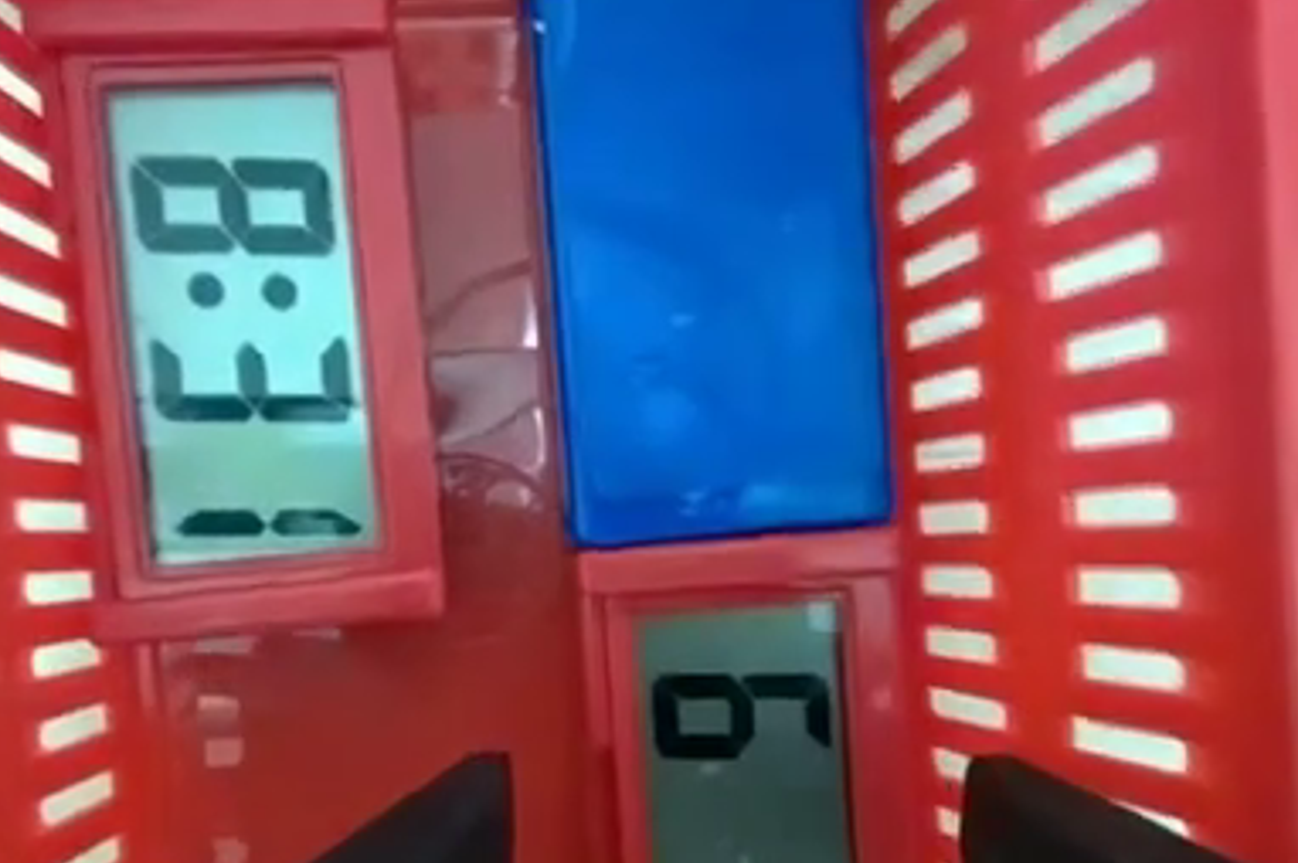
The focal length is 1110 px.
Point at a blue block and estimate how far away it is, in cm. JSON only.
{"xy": [698, 66], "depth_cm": 11.1}
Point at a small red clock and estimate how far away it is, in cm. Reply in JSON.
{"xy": [229, 90], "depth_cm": 11.4}
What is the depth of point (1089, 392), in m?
0.096
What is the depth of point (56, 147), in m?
0.111
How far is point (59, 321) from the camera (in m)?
0.111
